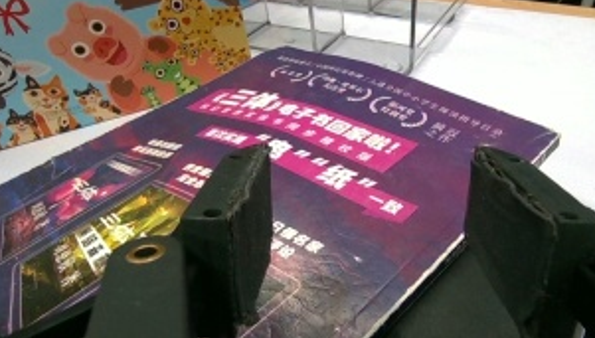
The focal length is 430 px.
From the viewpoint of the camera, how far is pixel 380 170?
166 millimetres

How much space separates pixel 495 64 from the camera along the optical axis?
0.303 metres

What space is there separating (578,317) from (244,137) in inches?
6.03

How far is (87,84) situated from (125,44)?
0.118 ft

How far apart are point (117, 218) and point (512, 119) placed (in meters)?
0.166

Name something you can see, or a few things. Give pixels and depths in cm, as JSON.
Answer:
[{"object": "purple cover", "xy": [333, 135], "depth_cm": 18.7}]

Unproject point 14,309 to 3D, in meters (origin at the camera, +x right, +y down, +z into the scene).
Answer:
(-0.089, 0.045, 0.145)

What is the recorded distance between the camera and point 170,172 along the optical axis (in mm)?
188

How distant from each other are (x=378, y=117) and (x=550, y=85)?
158mm

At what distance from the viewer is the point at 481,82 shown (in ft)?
0.941

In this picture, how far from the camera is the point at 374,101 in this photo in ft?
0.664

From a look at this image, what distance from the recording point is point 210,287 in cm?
7.7

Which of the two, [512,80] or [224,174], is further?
[512,80]

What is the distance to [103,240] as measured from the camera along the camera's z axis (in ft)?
0.533

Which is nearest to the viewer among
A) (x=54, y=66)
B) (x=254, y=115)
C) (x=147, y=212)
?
(x=147, y=212)

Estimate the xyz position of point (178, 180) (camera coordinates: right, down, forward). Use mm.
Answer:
(-48, 5, 182)

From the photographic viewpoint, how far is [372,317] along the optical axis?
12.0 cm

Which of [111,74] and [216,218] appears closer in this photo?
[216,218]
